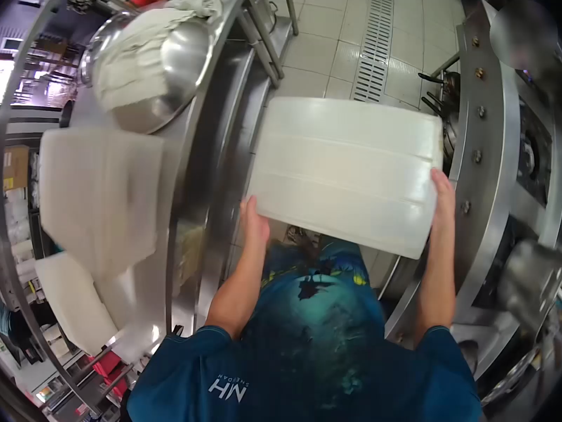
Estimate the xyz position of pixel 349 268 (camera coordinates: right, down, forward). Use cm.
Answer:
(19.0, 16.0, 56.9)

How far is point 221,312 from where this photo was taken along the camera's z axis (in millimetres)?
388

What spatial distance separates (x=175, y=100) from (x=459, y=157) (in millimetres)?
943

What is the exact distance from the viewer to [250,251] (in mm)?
482

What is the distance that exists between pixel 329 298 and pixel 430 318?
0.718ft

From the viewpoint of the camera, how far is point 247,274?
45.1 centimetres

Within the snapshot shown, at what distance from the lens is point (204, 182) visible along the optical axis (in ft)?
2.56

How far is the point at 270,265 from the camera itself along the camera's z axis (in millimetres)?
679

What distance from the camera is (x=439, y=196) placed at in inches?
14.51

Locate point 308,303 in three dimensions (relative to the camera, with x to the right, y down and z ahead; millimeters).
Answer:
(50, 164, 358)

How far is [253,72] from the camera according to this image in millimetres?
951

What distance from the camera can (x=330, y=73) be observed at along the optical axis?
1.11 m

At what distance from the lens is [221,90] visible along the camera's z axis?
0.70 meters

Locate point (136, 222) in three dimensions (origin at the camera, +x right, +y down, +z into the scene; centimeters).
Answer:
(-33.1, 2.7, 41.8)

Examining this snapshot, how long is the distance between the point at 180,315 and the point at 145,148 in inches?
35.61

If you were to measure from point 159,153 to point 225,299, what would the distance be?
14.61 inches

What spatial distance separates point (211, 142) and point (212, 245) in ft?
1.91
